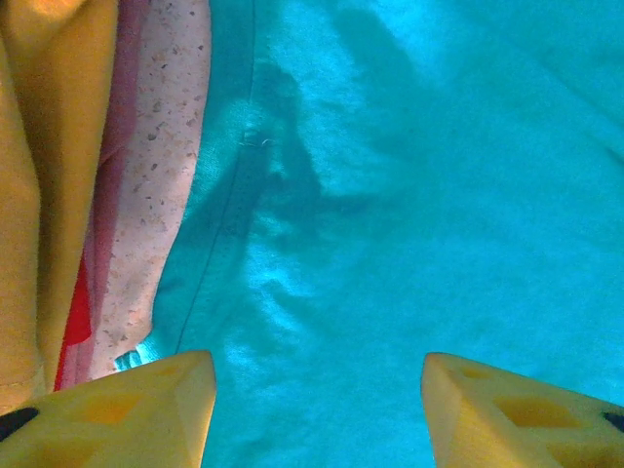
- How far is the cloth at [406, 192] laterally from where the fingertips are? (in inches)
- 1.4 inches right
- how far forward must the claw go to be level with the fabric at [57, 53]
(in inches)
- around 1.7 inches
- What advance is still needed to bring the fingertips level with the cloth at [406, 192]? (in inches)
- around 3.1 inches
- Gripper-frame vertical error to the cloth at [406, 192]? (in inches)
- 0.7 inches up
- Give the lateral move that would center the gripper on the fabric at [57, 53]. (in inches)
- 2.8 inches left
